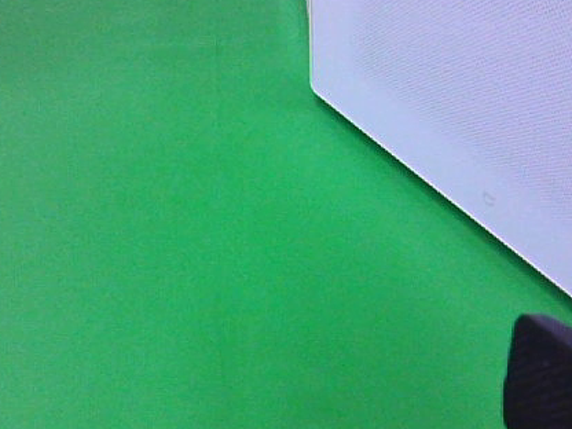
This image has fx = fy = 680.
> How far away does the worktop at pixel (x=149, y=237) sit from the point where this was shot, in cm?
About 47.2 cm
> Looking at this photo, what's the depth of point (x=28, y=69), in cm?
About 60.2 cm
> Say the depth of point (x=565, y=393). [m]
About 0.107 m
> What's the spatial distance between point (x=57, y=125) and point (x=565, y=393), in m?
About 0.511 m
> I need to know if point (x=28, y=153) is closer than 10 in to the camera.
No
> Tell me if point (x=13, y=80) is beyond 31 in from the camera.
No
